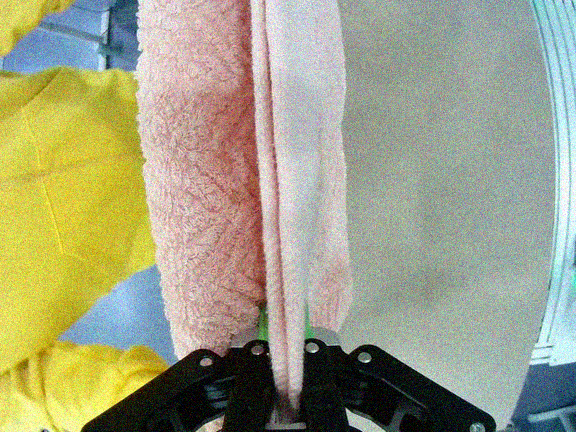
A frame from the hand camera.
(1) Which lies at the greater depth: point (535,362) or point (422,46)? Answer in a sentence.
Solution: Comparing point (422,46) and point (535,362), the more distant object is point (535,362).
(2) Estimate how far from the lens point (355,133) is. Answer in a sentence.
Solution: In camera coordinates, point (355,133) has a depth of 45.6 centimeters.
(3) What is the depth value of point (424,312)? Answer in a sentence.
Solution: The image puts point (424,312) at a depth of 47.5 centimeters.
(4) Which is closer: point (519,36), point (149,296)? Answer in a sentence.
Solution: Looking at point (519,36) and point (149,296), what sits nearer the lens is point (519,36).
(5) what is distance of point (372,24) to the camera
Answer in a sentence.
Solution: The camera sees point (372,24) at a depth of 41.4 centimeters.
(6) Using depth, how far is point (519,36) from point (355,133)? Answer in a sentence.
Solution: Point (519,36) and point (355,133) sit about 31.6 centimeters from each other.
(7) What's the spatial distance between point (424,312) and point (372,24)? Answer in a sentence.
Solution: The segment joining point (424,312) and point (372,24) has a length of 45.1 centimeters.
